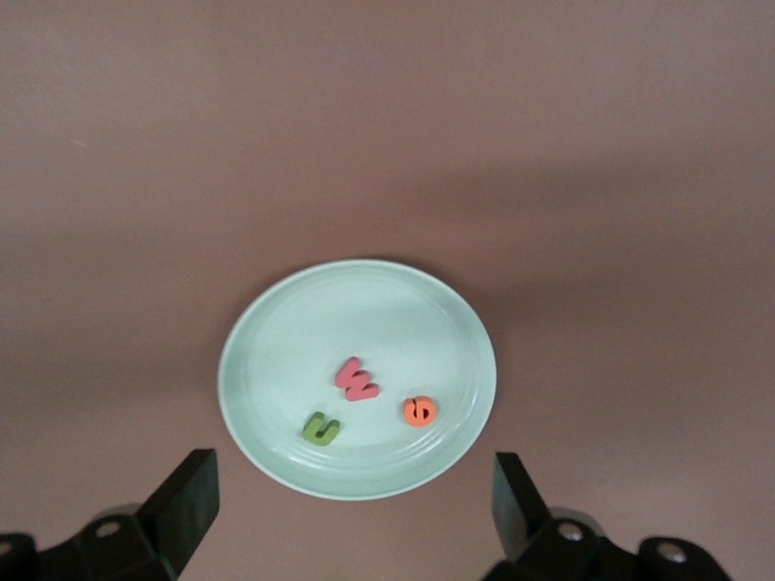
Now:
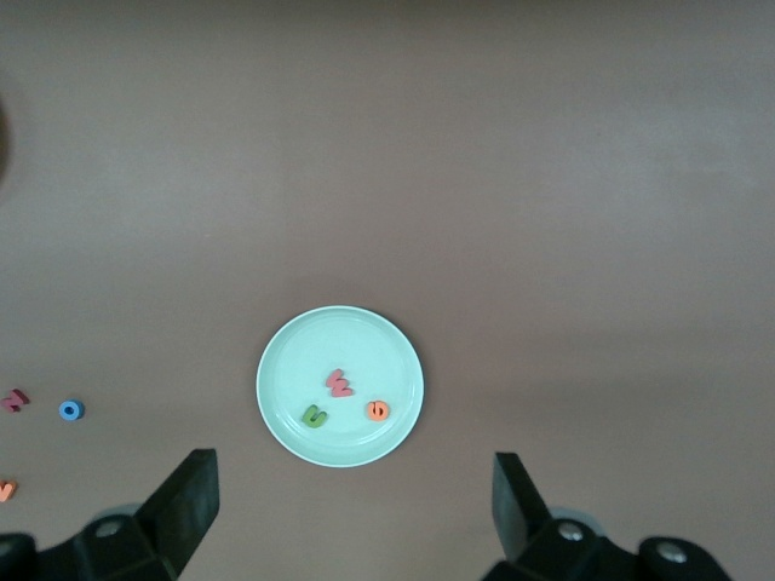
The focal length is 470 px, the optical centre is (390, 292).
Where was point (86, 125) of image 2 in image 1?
out of view
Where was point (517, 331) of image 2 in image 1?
[638, 268]
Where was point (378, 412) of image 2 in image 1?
[421, 413]
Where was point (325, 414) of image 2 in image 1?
[337, 424]
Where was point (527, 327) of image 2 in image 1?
[654, 261]
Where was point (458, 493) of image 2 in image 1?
hidden
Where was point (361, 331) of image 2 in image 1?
[385, 293]
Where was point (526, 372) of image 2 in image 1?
[645, 329]
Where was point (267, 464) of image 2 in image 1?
[256, 497]
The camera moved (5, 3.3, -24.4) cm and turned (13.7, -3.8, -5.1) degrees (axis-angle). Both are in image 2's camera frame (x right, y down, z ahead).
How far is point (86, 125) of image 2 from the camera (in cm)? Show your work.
Match in image 1: out of view, so can't triangulate
Depth ≈ 54.3 cm
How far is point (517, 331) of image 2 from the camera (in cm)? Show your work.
Match in image 1: (638, 268)
Lens distortion: small
Corrected for the turn = (638, 268) rotated by (-13.7, 3.8, 5.1) degrees = (682, 408)
Shift in x = 682 − 517 = 165 px
Pixels from centre = 682 − 390 = 292 px
Depth = (focal length × move right − pixels from centre × move ahead) / shift = (470 × 5 − 292 × (-24.4)) / 165 = (2350 − (-7124.8)) / 165 = 9474.8 / 165 = 57.4 cm
